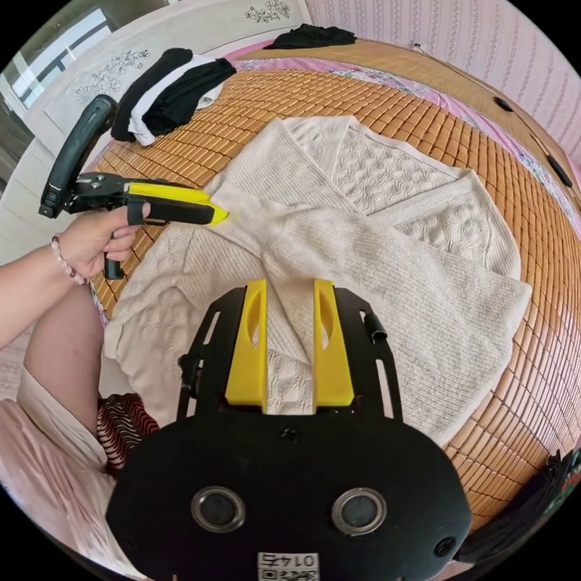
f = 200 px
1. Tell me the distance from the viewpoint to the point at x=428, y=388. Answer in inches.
6.3 in
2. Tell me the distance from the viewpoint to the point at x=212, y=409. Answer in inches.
2.2 in
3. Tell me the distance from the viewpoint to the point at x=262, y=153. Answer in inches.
10.9 in
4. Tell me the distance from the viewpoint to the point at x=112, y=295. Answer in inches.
10.4 in
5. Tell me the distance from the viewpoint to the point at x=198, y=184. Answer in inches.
11.4 in
